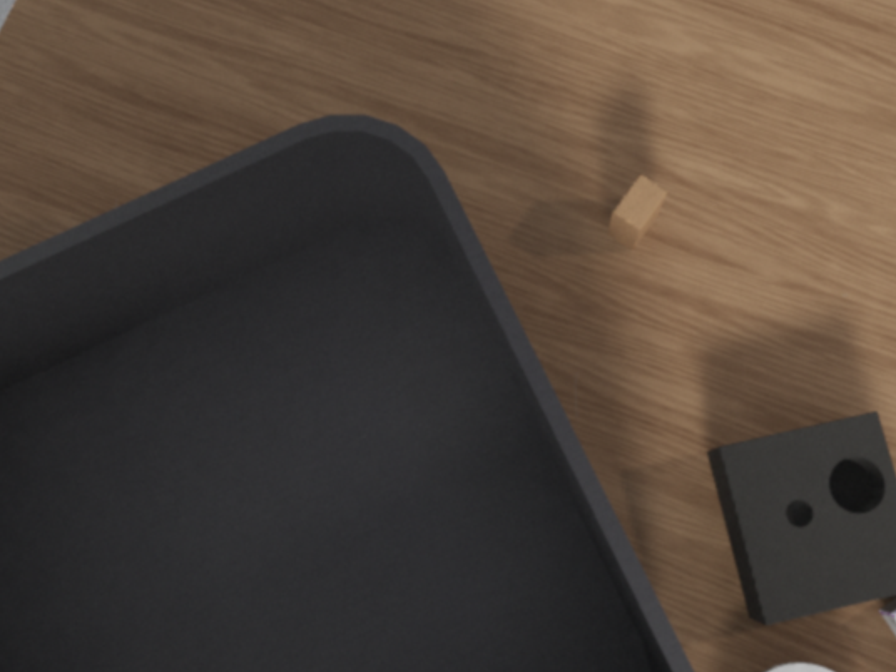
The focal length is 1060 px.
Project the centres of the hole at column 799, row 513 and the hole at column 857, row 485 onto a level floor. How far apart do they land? 3.7 cm
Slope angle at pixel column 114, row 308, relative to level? 90 deg
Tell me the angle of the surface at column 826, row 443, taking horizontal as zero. 0 deg
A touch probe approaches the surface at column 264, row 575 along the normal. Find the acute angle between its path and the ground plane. 90 deg
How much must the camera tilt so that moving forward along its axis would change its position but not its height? 79 deg
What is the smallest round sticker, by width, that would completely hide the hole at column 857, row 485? 3.2 cm
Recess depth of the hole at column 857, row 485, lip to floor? 2.4 cm
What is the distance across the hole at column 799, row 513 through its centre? 1.5 cm
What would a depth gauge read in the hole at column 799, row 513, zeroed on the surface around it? 0.8 cm
